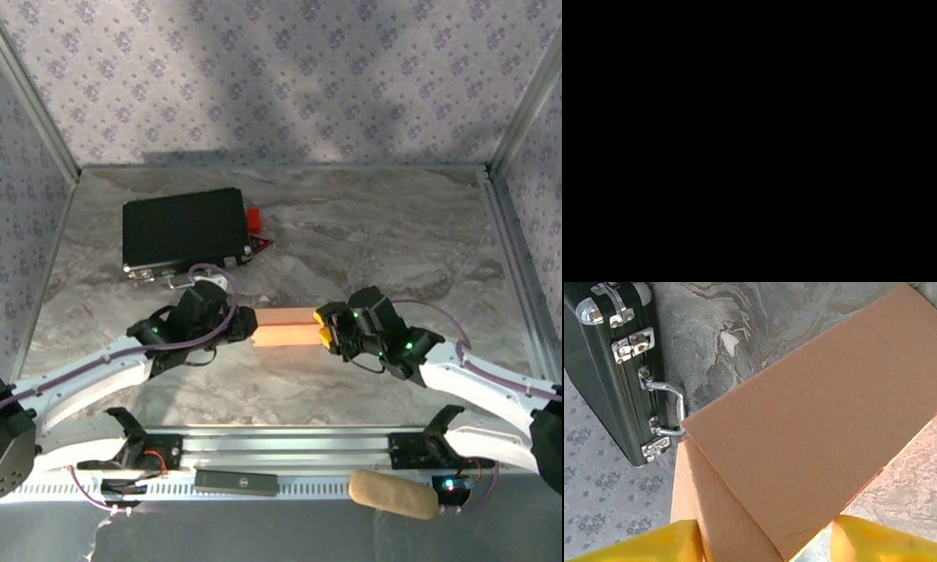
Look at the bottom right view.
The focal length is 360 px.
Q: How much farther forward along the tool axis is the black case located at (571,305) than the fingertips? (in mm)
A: Roughly 224 millimetres.
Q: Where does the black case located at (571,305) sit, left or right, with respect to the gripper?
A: Left.
